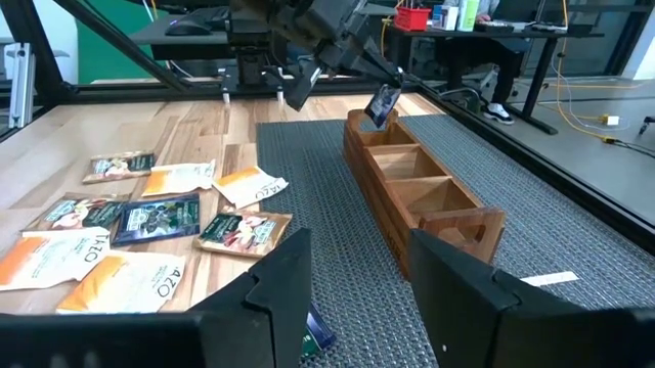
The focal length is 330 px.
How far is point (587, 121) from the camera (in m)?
2.995
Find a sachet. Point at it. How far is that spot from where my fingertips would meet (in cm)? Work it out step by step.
Where the fingertips would meet: pixel (364, 241), depth: about 10.9 cm
Sachet: pixel (384, 102), depth: about 39.1 cm
Ahead = object depth - fingertip depth = 39.1 - 10.9 = 28.2 cm
Right of the fingertips: about 5.1 cm
Down from the fingertips: about -11.6 cm
Straight-line distance = sqrt(ahead^2 + right^2 + down^2) = sqrt(28.2^2 + 5.1^2 + (-11.6)^2) = 30.9 cm
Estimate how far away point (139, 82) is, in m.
0.705
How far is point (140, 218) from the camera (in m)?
0.335
